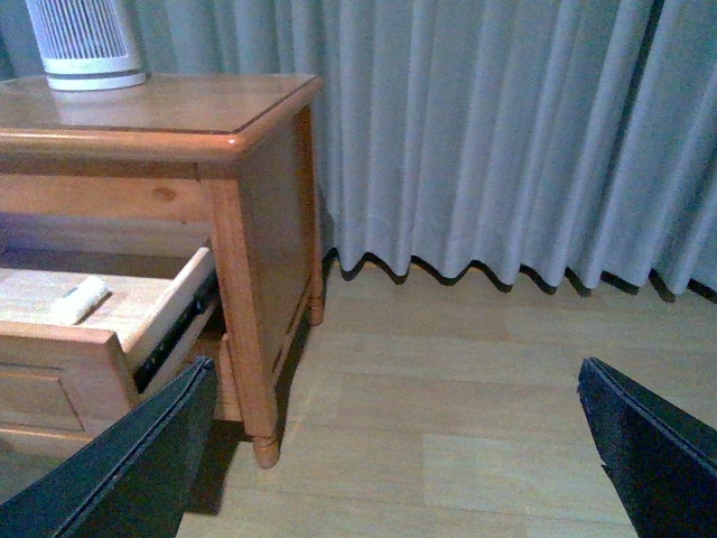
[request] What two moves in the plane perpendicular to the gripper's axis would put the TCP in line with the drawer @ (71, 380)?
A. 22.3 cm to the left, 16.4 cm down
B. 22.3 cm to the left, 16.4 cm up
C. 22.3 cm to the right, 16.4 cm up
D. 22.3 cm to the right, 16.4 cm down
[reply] A
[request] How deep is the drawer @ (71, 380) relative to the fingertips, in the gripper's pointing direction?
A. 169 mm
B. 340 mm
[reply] A
